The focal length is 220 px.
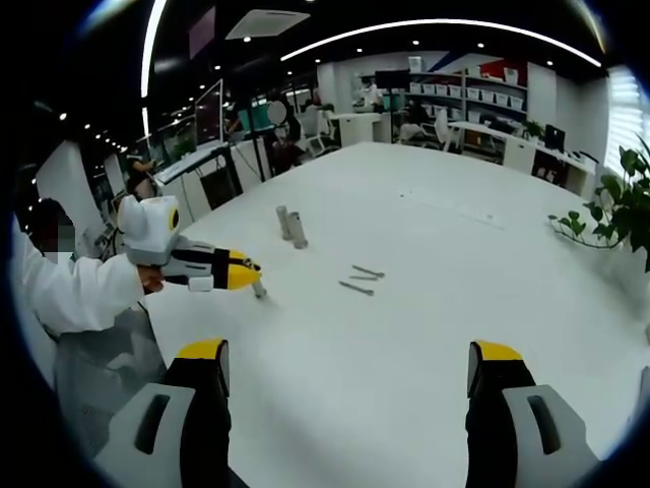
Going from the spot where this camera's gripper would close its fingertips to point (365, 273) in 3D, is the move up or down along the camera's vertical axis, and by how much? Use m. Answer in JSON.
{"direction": "up", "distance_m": 0.025}

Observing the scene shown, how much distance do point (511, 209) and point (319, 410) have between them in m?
0.586

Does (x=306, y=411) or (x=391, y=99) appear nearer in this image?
(x=306, y=411)

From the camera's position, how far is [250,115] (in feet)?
4.698

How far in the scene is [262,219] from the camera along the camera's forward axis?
0.495 meters

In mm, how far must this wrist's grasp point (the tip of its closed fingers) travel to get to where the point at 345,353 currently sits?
112

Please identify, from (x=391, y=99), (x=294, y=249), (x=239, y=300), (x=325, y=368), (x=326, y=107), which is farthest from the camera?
(x=326, y=107)

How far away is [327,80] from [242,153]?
169.73 inches

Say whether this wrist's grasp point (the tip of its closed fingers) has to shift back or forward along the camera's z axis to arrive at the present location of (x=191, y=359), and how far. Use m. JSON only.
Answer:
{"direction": "back", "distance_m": 0.053}

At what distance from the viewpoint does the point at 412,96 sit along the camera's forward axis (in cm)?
390.8

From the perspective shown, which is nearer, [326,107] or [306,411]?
[306,411]

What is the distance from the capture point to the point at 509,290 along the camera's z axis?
24.6 centimetres

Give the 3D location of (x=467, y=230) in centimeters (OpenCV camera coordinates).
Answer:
(25.6, -3.7, 37.1)

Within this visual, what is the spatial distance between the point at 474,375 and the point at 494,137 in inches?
179.77

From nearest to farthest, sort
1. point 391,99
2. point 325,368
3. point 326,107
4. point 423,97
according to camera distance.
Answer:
point 325,368 → point 391,99 → point 326,107 → point 423,97

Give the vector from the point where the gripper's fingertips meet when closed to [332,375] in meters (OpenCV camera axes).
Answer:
(-0.009, 0.073, 0.077)

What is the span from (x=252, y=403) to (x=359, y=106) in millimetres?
5430

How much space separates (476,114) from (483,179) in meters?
4.512

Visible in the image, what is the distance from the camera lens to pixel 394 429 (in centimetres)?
14.6

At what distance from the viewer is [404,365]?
0.201m

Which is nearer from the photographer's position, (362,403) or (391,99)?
(362,403)

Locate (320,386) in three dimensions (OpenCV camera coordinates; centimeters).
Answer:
(-1.8, 14.4, 19.3)

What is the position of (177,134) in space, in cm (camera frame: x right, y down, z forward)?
(-351.3, -250.7, 324.9)

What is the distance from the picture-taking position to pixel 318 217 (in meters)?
0.468

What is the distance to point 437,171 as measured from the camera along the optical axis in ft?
2.118

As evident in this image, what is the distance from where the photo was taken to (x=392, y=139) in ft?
11.183

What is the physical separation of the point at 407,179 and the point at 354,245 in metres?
0.346
